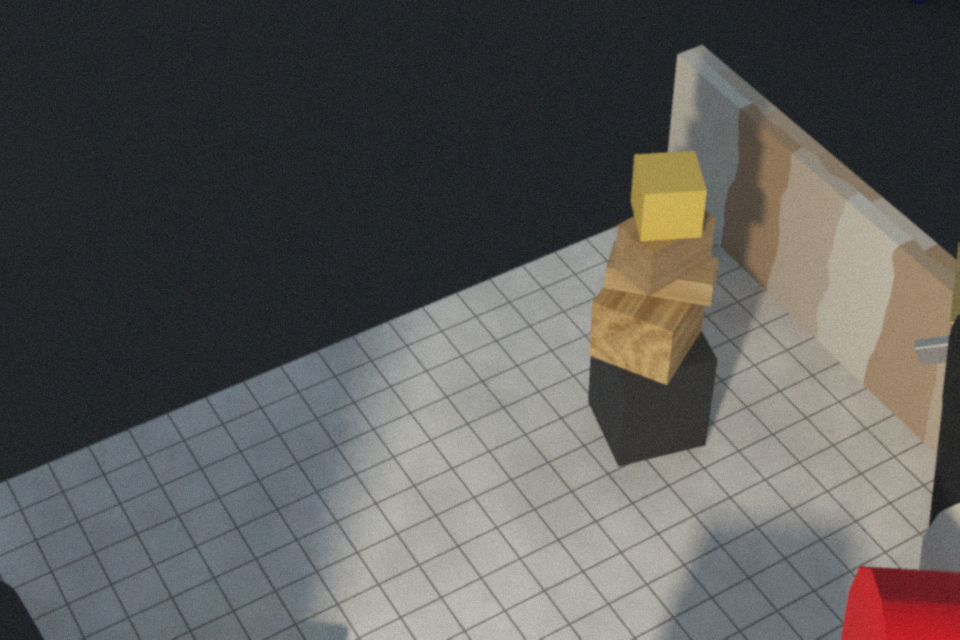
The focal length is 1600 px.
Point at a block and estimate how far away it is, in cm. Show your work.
Location: (660, 255)
Opposite edges: (615, 258), (710, 250)
Apparent size = √((710 - 615)² + (258 - 250)²) = 95 px
Real size ≈ 5.2 cm
Depth = focal length × real size / apparent size = 1600 × 5.2 / 95 = 87.6 cm
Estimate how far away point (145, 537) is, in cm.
92.3
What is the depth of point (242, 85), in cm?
264.1
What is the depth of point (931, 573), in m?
0.552
